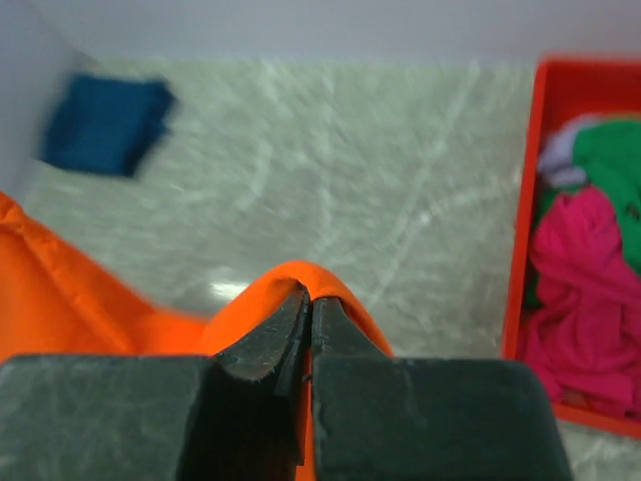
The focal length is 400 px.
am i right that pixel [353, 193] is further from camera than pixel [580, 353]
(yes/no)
yes

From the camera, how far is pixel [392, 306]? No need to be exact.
~0.52 m

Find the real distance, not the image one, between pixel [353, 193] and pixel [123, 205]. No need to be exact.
~0.40 m

